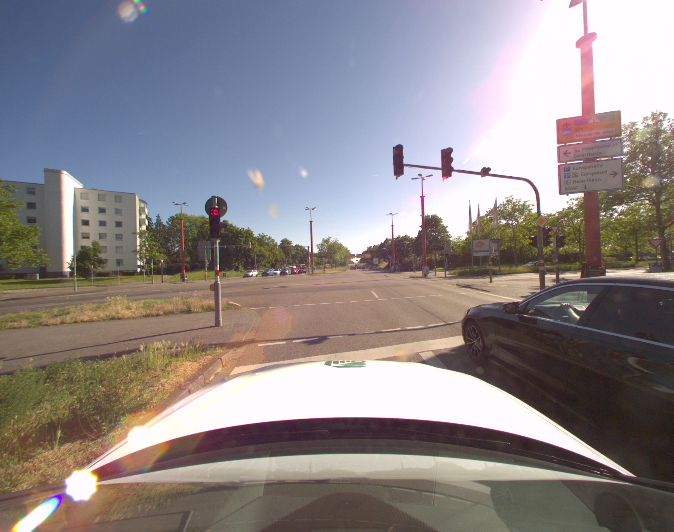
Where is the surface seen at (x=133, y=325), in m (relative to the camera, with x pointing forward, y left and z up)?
(7.31, 6.05, -1.73)

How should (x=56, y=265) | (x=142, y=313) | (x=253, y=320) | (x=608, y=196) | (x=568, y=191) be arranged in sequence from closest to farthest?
1. (x=253, y=320)
2. (x=142, y=313)
3. (x=568, y=191)
4. (x=608, y=196)
5. (x=56, y=265)

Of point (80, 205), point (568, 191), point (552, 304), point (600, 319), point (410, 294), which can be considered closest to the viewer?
point (600, 319)

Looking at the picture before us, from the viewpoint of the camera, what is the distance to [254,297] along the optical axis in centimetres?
1329

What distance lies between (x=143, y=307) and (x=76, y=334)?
3.41m

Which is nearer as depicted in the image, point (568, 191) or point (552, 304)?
point (552, 304)

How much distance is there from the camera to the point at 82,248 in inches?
1734

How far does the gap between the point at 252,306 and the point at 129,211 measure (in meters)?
65.0

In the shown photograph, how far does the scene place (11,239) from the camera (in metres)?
35.2

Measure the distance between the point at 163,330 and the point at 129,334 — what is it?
700 millimetres

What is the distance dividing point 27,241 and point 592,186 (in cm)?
5937

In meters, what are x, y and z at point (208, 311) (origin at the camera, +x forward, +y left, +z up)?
(9.45, 4.99, -1.72)

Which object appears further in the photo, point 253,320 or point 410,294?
point 410,294

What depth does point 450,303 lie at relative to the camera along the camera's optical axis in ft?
33.5

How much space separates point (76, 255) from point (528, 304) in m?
75.0

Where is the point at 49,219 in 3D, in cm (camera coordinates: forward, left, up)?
(4726, 5477, 835)

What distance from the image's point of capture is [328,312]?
8.59 meters

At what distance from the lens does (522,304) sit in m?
3.07

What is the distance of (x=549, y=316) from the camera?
284 cm

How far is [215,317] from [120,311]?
3825 millimetres

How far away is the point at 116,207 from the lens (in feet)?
182

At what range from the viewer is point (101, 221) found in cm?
5407

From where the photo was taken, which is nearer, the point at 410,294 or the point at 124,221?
the point at 410,294
